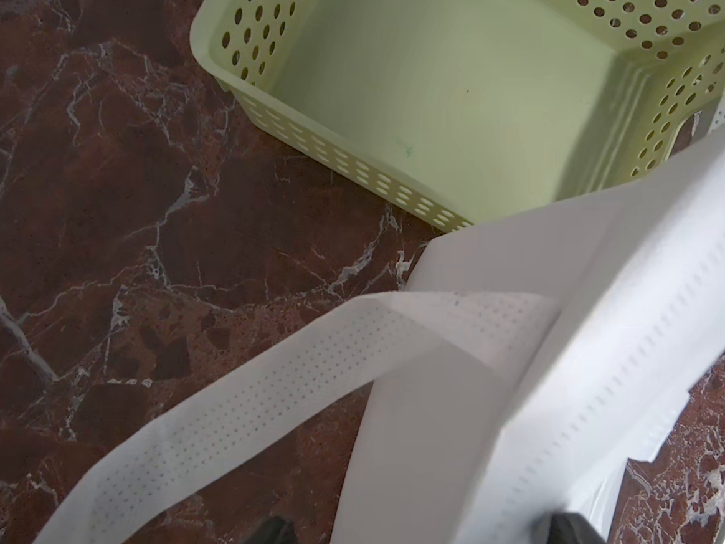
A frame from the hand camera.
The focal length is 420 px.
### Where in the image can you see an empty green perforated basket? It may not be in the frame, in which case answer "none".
(x=439, y=57)

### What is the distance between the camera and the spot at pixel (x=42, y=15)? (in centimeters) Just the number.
32.4

